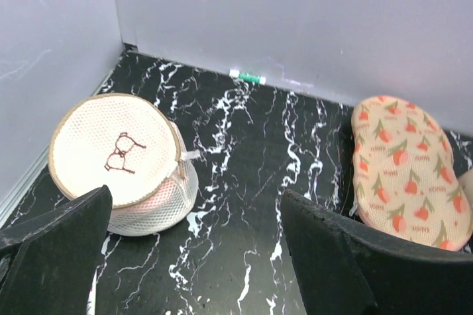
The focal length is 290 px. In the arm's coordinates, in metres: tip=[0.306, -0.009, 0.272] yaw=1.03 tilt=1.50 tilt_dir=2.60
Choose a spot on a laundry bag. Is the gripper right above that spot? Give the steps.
Laundry bag: pixel (116, 145)
Where the gripper would land: (179, 298)
Gap right in the picture ≈ -0.092 m
Gap up in the picture ≈ 0.158 m
Picture right, in the arm's axes = (cos(yaw), sin(yaw)) = (cos(1.03), sin(1.03)) = (0.515, 0.857)
Picture up, in the arm's axes = (-sin(yaw), cos(yaw)) = (-0.857, 0.515)
Move = gap right · picture right + gap up · picture up = -0.092 · (0.515, 0.857) + 0.158 · (-0.857, 0.515) = (-0.183, 0.003) m
Target = tip + move = (0.306, -0.009) + (-0.183, 0.003) = (0.123, -0.006) m
Distance to move = √((-0.183)² + 0.003²) = 0.183 m
Lined up (within 0.02 m)? 0.183 ≥ 0.02, so no
